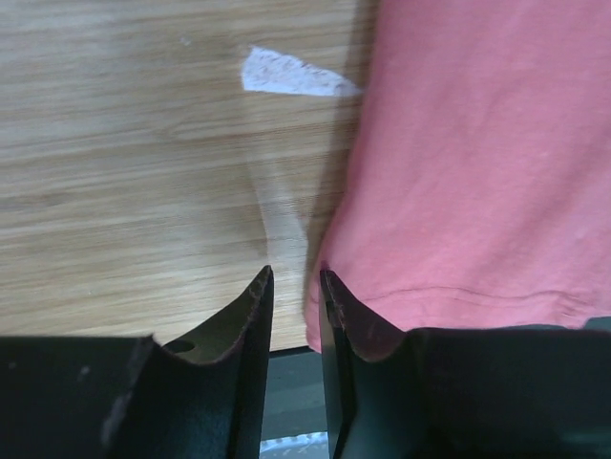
1. Should the camera pan left to bring the cloth at pixel <472, 222> to the centre of the shot? Format: JSON
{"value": "no"}
2. To put the cloth at pixel <472, 222> dead centre, is aiming the camera a bit more to the right the correct fix? Format: JSON
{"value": "yes"}
